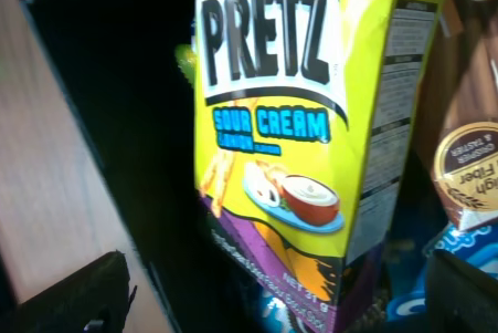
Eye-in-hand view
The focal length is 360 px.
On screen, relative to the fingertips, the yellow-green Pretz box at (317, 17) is higher.
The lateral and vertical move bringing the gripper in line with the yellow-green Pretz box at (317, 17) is 0.4 inches to the right and 2.5 inches up.
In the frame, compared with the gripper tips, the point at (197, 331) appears lower.
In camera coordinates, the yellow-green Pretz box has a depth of 3.3 inches.
